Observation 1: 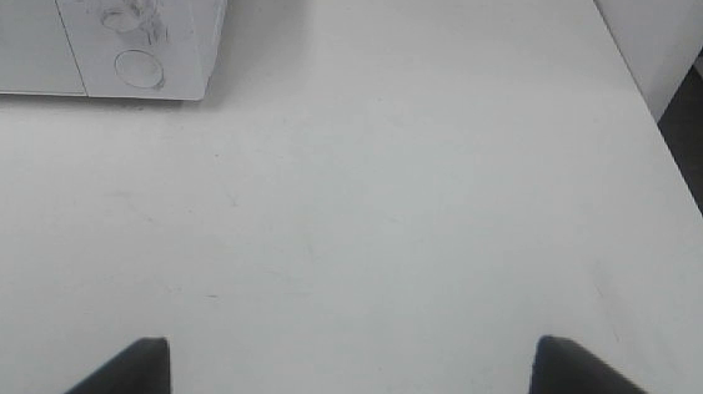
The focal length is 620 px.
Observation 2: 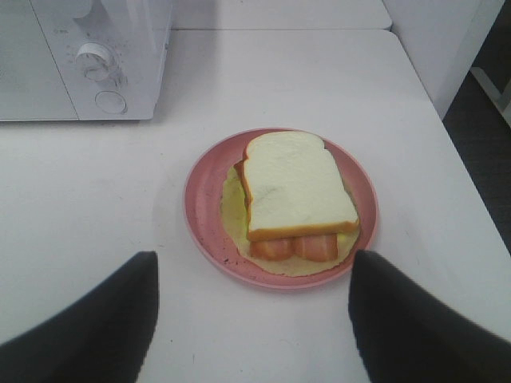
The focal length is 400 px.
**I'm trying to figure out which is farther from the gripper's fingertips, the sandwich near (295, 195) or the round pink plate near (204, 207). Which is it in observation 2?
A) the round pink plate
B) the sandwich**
A

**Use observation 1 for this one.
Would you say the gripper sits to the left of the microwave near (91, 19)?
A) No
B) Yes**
A

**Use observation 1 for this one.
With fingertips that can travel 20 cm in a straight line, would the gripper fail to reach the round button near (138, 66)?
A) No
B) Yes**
B

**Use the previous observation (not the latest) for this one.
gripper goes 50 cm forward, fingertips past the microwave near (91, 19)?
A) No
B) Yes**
B

